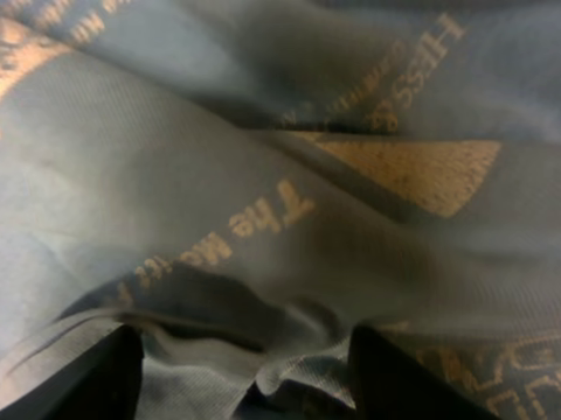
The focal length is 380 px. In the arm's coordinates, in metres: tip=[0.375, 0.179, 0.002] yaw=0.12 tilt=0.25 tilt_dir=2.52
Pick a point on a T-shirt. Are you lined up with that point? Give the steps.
T-shirt: pixel (243, 175)
Spot straight below the gripper: (243, 347)
Offset right in the picture ≈ 0.000 m
Offset up in the picture ≈ 0.043 m
Picture right, in the arm's axes = (cos(yaw), sin(yaw)) = (cos(0.12), sin(0.12)) = (0.993, 0.120)
Picture up, in the arm's axes = (-sin(yaw), cos(yaw)) = (-0.120, 0.993)
Move = offset right * picture right + offset up * picture up = 0.000 * (0.993, 0.120) + 0.043 * (-0.120, 0.993) = (-0.005, 0.043) m
New position = tip + move = (0.375, 0.179) + (-0.005, 0.043) = (0.370, 0.222) m
Length of the move = sqrt((-0.005)^2 + 0.043^2) = 0.043 m
Lined up (within 0.02 m)? 0.043 >= 0.02, so no
